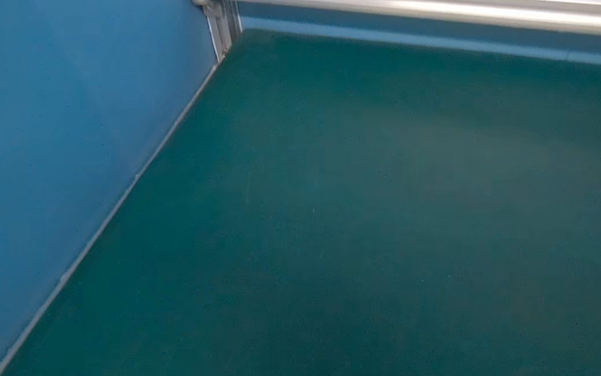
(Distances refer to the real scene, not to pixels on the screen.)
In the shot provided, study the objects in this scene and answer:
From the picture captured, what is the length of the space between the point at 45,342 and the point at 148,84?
10.12 inches

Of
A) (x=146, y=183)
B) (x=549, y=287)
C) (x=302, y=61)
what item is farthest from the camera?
(x=302, y=61)

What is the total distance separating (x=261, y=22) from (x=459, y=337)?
0.43m

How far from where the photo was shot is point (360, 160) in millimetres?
367

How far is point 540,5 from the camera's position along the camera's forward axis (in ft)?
1.12

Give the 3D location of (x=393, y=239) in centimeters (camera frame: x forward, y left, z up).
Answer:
(31.9, -7.5, -3.7)

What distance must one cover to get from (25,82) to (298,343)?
295 millimetres

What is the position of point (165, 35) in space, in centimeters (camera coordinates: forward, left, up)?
(44.9, 16.0, 17.0)

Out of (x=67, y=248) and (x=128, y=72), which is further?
(x=128, y=72)

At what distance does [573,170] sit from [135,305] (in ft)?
1.24

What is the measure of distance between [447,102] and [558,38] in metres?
0.13

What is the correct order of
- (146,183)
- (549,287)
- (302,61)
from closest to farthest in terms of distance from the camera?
(549,287), (146,183), (302,61)

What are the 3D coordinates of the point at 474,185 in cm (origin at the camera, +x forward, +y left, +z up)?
(33.1, -14.8, 0.3)

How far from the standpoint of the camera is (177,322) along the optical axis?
31.8cm

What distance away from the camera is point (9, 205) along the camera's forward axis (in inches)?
12.50

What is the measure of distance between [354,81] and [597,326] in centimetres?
29.2

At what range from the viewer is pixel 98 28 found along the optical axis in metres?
0.37

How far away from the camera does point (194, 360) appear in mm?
299

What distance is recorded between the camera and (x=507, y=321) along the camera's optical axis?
27.3 centimetres

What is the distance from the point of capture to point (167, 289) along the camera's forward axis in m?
0.33

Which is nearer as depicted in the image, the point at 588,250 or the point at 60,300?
the point at 588,250

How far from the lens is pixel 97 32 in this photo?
37.1 cm

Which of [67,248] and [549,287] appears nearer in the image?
[549,287]
